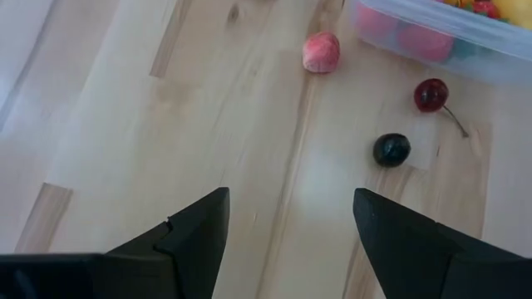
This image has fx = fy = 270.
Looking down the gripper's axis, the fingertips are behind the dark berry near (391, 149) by 7.4 cm.
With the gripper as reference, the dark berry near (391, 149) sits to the right.
